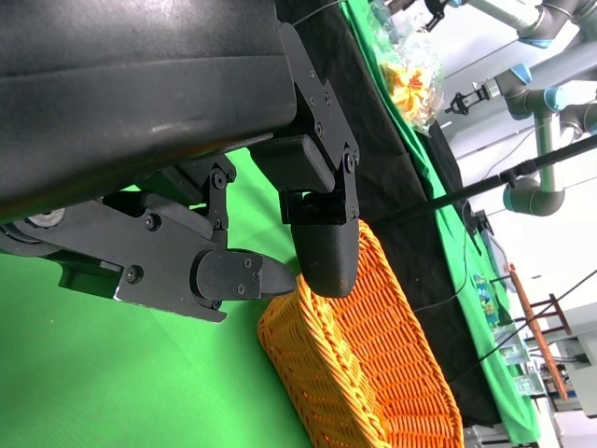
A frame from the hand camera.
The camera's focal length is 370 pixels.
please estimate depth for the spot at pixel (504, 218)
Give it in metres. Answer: The z-distance from the camera to the spot at pixel (504, 218) is 1.711 m.
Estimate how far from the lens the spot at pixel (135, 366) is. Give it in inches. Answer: The distance from the camera to the spot at pixel (135, 366) is 8.8 in.
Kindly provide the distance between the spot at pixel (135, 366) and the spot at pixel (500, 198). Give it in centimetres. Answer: The distance from the spot at pixel (135, 366) to the spot at pixel (500, 198) is 177.0 cm.
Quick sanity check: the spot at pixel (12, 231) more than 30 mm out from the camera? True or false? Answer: True
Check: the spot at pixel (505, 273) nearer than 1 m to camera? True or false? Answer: False
